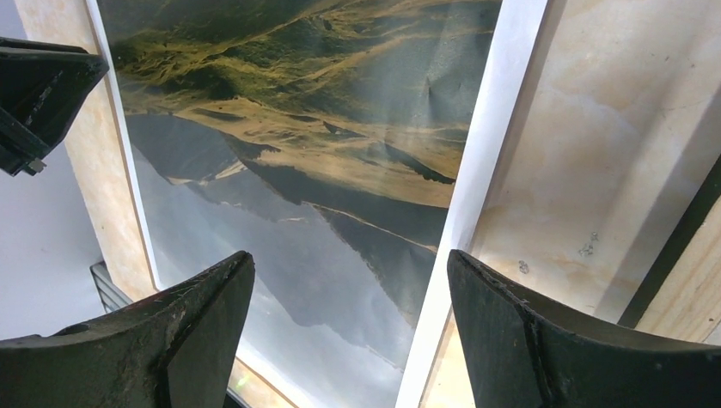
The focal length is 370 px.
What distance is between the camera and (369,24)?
0.467 ft

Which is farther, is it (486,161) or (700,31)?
(486,161)

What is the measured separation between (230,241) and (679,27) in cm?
26.0

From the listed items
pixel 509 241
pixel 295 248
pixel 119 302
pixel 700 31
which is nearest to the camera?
pixel 700 31

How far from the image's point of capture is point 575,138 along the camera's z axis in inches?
4.74

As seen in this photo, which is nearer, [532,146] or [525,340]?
[525,340]

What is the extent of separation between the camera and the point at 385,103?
15.1cm

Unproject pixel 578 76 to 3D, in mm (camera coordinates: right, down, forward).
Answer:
(67, -39, 114)

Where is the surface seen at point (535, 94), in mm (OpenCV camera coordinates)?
(58, -36, 122)

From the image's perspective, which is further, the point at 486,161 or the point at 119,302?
the point at 119,302

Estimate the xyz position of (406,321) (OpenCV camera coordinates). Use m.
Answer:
(0.024, 0.062, 0.196)

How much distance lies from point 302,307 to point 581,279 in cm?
16.9

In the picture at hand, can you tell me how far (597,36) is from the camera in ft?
0.352

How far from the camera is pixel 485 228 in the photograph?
151 mm

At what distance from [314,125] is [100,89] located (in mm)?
242

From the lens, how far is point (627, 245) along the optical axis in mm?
123

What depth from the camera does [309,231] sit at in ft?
0.697

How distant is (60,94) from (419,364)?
11.28 inches

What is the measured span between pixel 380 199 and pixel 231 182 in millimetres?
115

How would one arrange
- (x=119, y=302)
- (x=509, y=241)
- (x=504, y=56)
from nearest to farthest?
(x=504, y=56), (x=509, y=241), (x=119, y=302)

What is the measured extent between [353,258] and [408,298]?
36 millimetres

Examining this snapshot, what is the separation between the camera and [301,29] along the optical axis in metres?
0.163

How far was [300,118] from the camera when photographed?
0.183 metres
